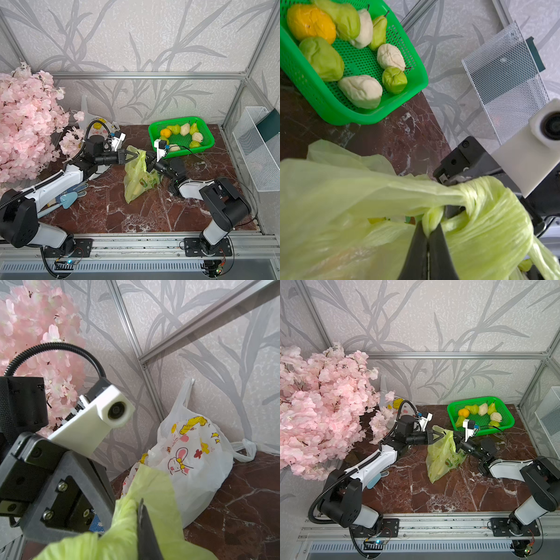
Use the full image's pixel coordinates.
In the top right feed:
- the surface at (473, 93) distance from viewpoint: 65.0 cm
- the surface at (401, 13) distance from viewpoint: 62.8 cm
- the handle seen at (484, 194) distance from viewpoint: 9.6 cm
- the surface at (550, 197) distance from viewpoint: 18.1 cm
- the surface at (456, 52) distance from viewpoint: 63.4 cm
